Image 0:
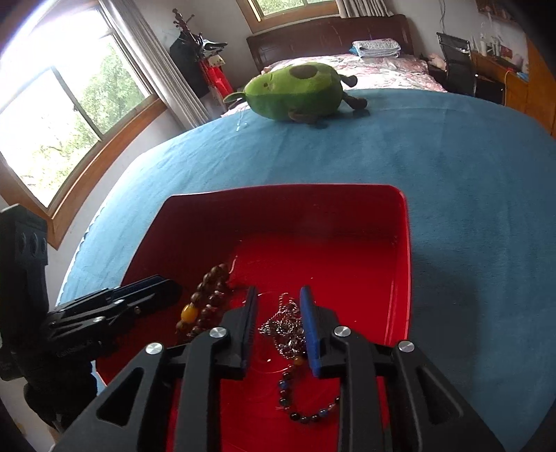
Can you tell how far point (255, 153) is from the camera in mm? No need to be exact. Approx. 333 mm.
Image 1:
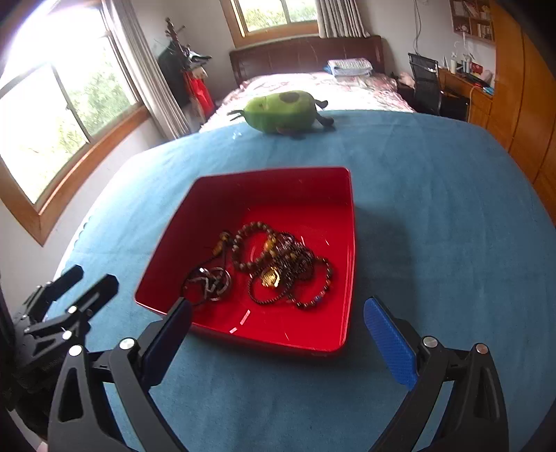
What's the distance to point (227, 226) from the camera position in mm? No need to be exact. Approx. 344 mm.
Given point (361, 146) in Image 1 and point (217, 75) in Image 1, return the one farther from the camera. Point (217, 75) in Image 1.
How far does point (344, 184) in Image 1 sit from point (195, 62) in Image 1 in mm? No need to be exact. Approx. 2315 mm.
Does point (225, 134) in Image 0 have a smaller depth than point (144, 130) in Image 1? Yes.
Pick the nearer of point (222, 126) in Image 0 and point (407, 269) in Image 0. Point (407, 269) in Image 0.
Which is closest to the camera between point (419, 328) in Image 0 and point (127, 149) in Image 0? Point (419, 328) in Image 0.
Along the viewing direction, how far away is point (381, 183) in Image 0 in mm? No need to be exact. Approx. 215 mm.
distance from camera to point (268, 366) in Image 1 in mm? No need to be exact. Approx. 206 mm.
